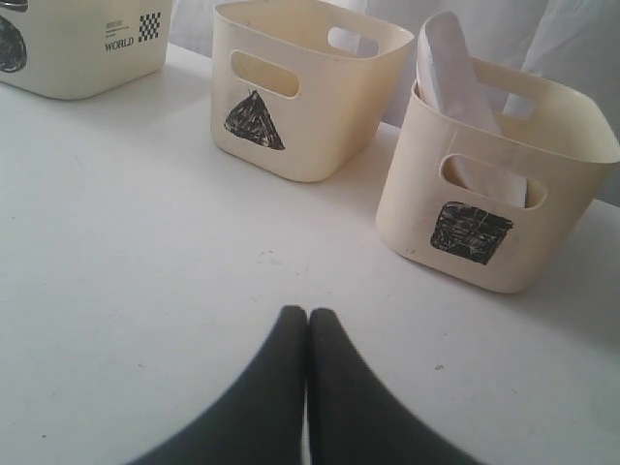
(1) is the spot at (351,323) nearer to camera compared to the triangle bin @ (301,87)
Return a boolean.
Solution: True
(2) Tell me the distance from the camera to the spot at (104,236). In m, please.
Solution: 0.393 metres.
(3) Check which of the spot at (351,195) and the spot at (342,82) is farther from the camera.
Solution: The spot at (351,195).
